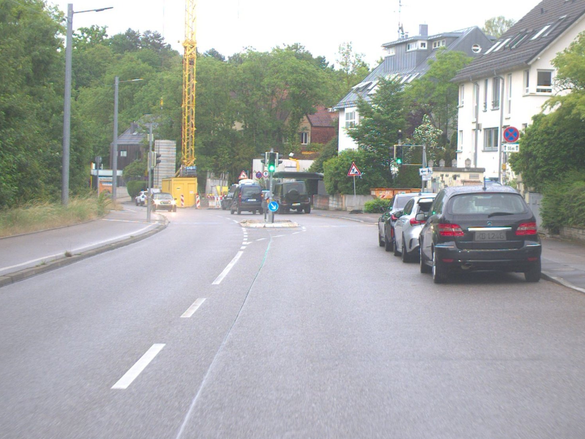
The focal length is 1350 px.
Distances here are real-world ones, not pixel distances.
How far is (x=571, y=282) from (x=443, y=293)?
2524 millimetres

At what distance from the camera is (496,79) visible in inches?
3075

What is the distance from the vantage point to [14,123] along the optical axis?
4711 cm

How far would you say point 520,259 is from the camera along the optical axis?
21.7 m

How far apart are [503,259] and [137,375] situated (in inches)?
444

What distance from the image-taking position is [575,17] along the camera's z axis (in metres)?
70.9

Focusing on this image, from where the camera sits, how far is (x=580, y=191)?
35483 millimetres

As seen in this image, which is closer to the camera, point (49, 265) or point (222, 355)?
point (222, 355)

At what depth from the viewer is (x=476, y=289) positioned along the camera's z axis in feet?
68.3

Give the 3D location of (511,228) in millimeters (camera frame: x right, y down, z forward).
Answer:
(3542, 142, 21752)

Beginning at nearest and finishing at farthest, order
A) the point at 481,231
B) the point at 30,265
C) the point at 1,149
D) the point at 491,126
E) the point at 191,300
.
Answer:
1. the point at 191,300
2. the point at 481,231
3. the point at 30,265
4. the point at 1,149
5. the point at 491,126

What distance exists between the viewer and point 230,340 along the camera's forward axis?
1421 centimetres

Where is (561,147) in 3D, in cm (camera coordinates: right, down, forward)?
(756, -200, 3785)

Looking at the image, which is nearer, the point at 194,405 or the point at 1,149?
the point at 194,405

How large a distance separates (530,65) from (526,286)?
5038 cm

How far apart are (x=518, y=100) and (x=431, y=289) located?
54.2m

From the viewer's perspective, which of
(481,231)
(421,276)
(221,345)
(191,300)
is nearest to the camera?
(221,345)

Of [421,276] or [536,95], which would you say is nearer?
[421,276]

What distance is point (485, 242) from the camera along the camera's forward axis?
21.6 metres

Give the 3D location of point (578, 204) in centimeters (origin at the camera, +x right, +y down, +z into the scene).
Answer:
(746, -38, 3508)

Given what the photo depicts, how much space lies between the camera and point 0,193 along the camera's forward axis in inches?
1587

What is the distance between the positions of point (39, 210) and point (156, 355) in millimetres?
31705

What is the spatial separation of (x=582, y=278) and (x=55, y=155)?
3590cm
